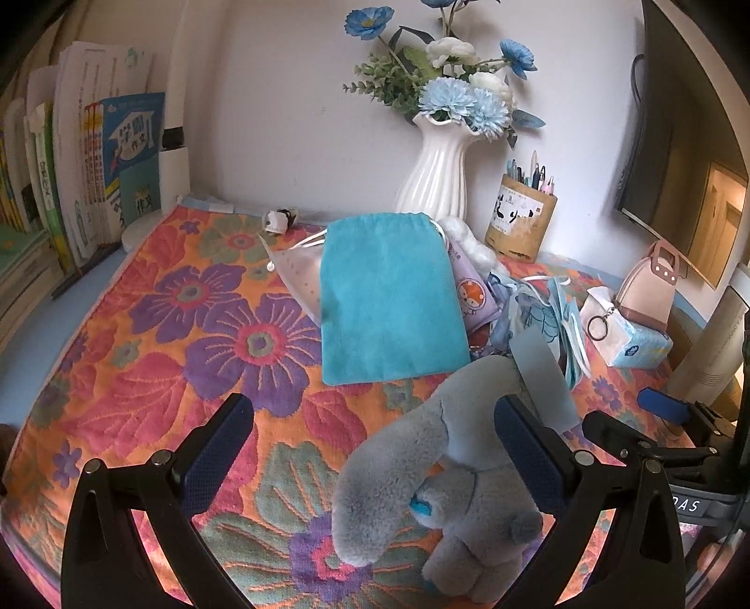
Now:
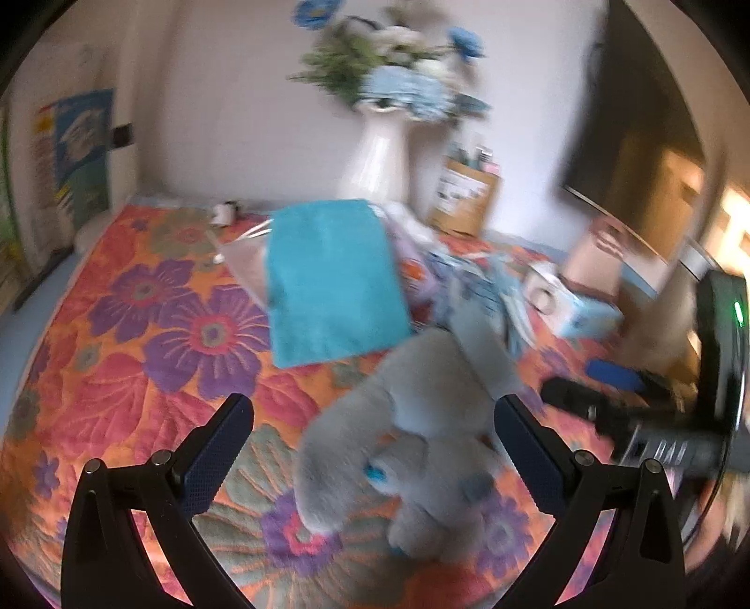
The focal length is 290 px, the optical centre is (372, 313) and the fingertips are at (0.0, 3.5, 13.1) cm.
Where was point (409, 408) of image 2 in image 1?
[461, 437]
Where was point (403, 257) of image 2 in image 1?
[462, 277]
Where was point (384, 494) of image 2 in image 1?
[426, 528]
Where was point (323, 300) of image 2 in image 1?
[378, 317]
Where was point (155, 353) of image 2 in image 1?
[196, 357]
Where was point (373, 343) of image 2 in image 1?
[428, 366]
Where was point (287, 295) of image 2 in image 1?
[340, 309]
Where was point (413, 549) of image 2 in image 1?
[445, 584]
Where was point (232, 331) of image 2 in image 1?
[280, 342]
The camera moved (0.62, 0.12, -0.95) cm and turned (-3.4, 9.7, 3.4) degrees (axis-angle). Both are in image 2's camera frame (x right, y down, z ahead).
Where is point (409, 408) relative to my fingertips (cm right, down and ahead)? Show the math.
In image 1: (461, 437)
Lens distortion: too large to triangulate
Estimated depth ~ 15.1 cm
Right of the camera ~ 2.0 cm
Down from the camera ~ 5.2 cm
From the fingertips = (right, down, depth) - fingertips = (2.0, 5.2, 15.1) - (0.0, 3.5, 13.1) = (2.0, 1.7, 2.0) cm
Is that point where the fingertips would close? no
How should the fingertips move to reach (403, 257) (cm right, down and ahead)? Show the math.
In image 1: (462, 277)
Lens distortion: small
Corrected for the turn = (462, 277) rotated by (3.4, -9.7, -3.4) degrees = (408, 257)
Shift in x = 408 - 403 = 5 px, too small to triangulate
Estimated depth ~ 26.5 cm
Right of the camera = (x - centre x) * depth / focal length = (403 - 372) * 26.5 / 290 = 2.8 cm
Down from the camera = (y - centre y) * depth / focal length = (257 - 313) * 26.5 / 290 = -5.1 cm
From the fingertips = (right, down, depth) - fingertips = (2.8, -5.1, 26.5) - (0.0, 3.5, 13.1) = (2.8, -8.6, 13.4) cm
Is that point where the fingertips would close? no
